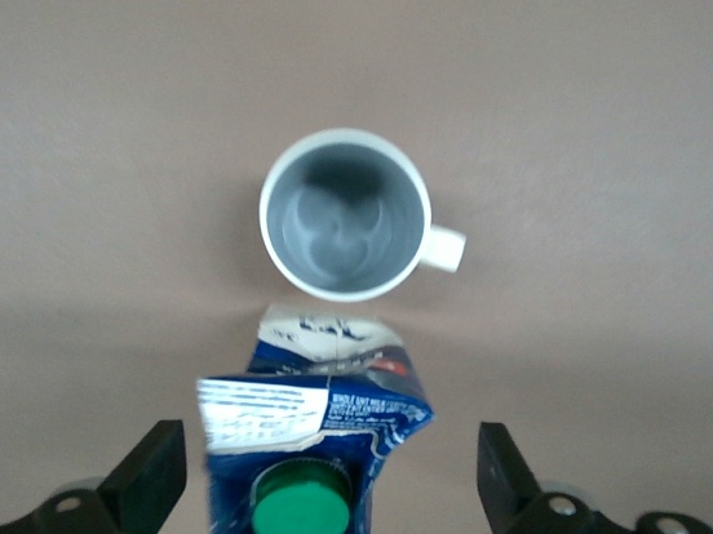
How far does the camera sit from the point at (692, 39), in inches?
13.7 in
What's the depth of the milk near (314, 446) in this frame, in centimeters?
16.7 cm
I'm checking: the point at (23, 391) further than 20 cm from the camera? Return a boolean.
True
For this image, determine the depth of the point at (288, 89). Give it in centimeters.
33.1 cm
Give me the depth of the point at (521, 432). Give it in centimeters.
34.9 cm
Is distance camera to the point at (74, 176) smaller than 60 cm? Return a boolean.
True
